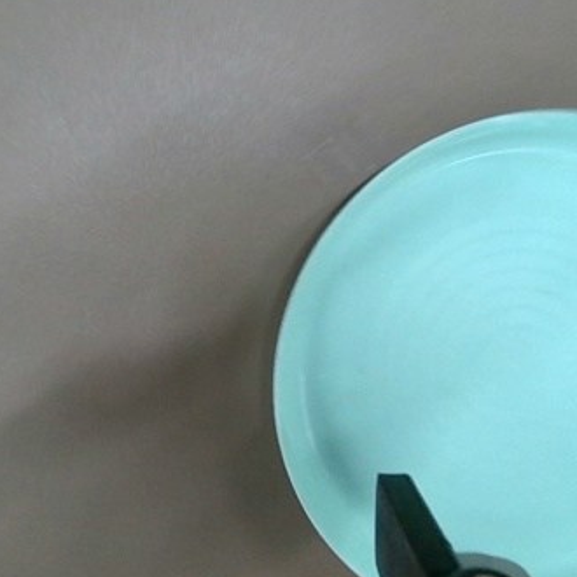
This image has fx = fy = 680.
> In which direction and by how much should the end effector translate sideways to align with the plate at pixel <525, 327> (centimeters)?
Maybe 12.3 centimeters to the right.
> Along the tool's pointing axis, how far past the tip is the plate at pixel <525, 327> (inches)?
Around 3.4 inches forward.
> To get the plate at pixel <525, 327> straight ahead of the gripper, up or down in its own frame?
Shift up.
